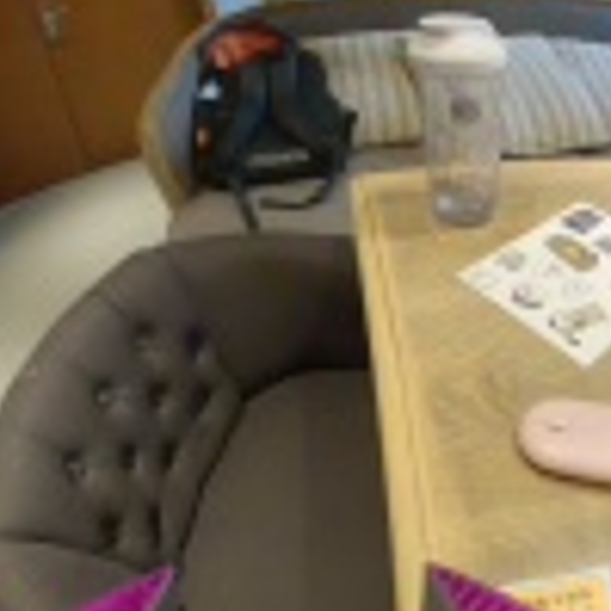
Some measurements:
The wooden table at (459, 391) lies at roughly 39cm from the camera.
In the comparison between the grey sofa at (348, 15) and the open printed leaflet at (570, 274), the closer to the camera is the open printed leaflet.
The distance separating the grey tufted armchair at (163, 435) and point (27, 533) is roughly 25cm.
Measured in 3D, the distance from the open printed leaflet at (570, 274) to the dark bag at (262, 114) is 93cm.
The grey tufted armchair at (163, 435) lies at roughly 64cm from the camera.
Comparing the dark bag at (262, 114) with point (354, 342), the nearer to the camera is point (354, 342).
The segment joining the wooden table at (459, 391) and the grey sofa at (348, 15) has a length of 136cm.
